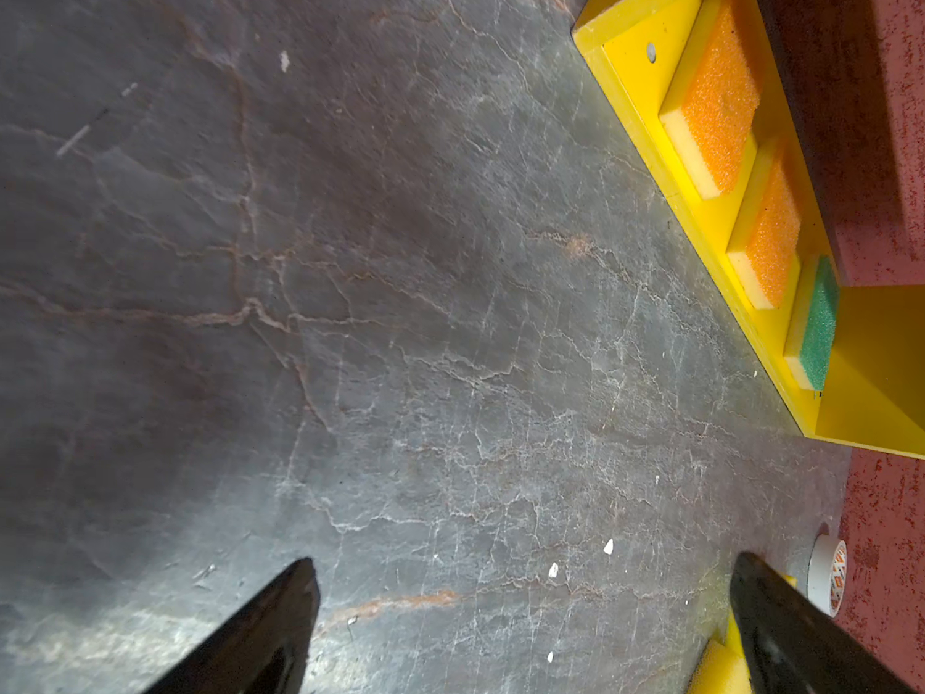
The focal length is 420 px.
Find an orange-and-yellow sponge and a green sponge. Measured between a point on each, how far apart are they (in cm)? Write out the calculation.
Orange-and-yellow sponge: pixel (761, 250), depth ≈ 31.2 cm
Green sponge: pixel (814, 306), depth ≈ 41.3 cm
Offset across the image ≈ 11.5 cm
Depth offset = 41.3 − 31.2 = 10.1 cm
Distance = √(offset across the image² + depth offset²) = √(11.5² + 10.1²) = 15.3 cm
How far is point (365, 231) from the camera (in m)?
0.149
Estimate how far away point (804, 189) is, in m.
0.428
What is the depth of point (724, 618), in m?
0.373
